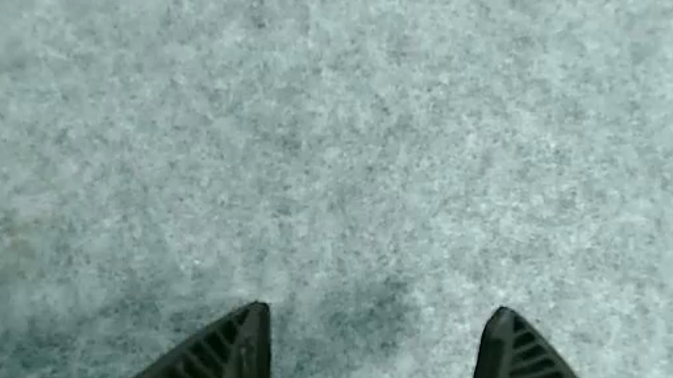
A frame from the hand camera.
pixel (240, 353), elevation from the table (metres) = 0.029
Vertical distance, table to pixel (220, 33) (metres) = 0.000
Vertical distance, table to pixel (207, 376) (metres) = 0.035
